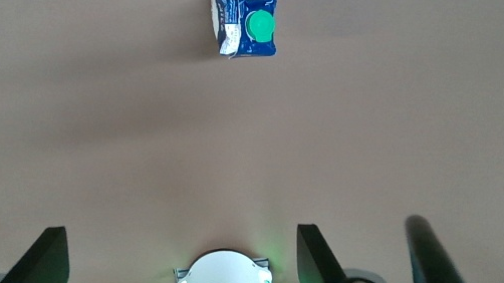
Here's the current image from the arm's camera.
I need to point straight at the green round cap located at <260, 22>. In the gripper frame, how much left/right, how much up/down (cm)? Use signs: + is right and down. 7.1, -10.2
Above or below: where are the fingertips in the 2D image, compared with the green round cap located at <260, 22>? below
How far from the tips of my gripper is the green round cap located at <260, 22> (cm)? 30.3
